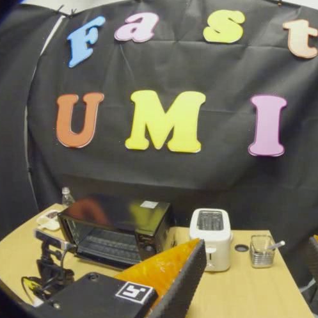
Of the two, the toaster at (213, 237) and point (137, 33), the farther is point (137, 33).
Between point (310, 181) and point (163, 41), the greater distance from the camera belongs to point (163, 41).
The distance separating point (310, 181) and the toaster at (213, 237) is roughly 59 centimetres.
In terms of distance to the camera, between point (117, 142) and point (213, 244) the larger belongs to point (117, 142).
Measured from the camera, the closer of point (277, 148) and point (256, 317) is point (256, 317).
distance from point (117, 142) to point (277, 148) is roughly 73 centimetres
